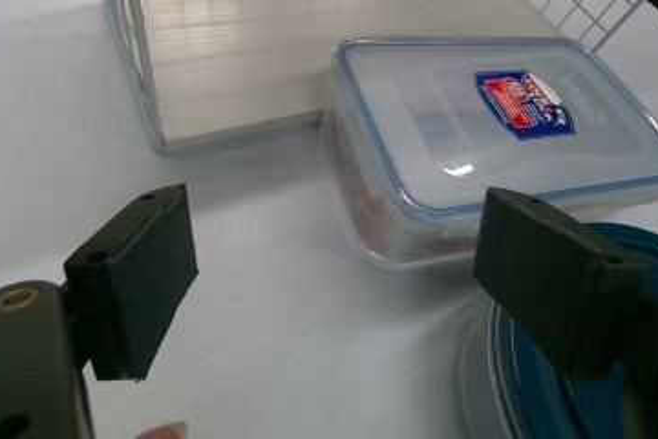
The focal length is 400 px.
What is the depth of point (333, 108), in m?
0.232
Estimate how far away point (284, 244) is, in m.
0.223
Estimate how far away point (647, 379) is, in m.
0.067
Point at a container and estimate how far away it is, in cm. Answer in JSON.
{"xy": [463, 114], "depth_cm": 20.4}
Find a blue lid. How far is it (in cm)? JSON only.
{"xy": [563, 408], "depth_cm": 13.5}
